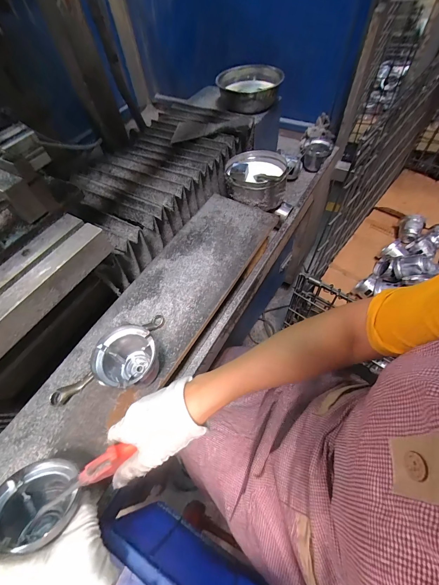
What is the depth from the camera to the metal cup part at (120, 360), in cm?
42.1
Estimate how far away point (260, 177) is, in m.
0.648
